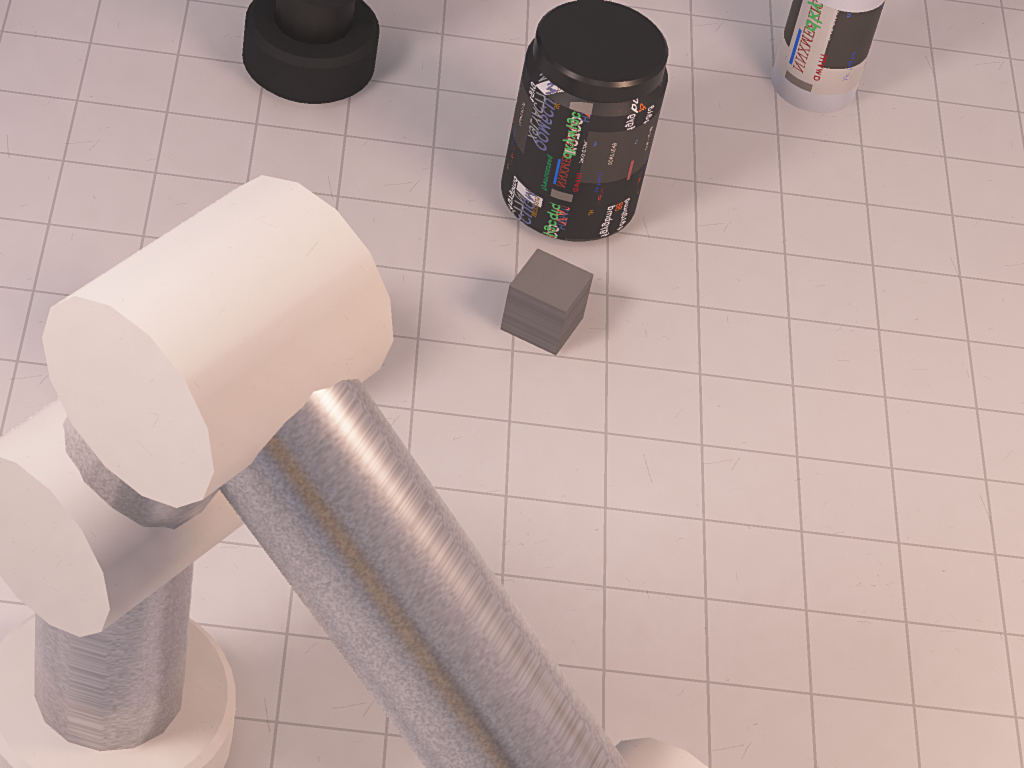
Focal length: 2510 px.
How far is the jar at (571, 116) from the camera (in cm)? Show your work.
Physical span ≈ 7.8 cm
Opposite edges: (516, 103), (653, 137)
Span in the image = √((653 − 516)² + (137 − 103)²) = 141 px
Depth = focal length × physical span ÷ span in the image = 2510 × 7.8 ÷ 141 = 138.9 cm
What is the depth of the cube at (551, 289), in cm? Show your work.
Physical span ≈ 4.8 cm
Opposite edges: (527, 341), (565, 261)
Span in the image = √((565 − 527)² + (341 − 261)²) = 89 px
Depth = focal length × physical span ÷ span in the image = 2510 × 4.8 ÷ 89 = 135.4 cm
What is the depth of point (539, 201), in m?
1.417
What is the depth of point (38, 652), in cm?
110.4
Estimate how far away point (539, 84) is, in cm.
137.0
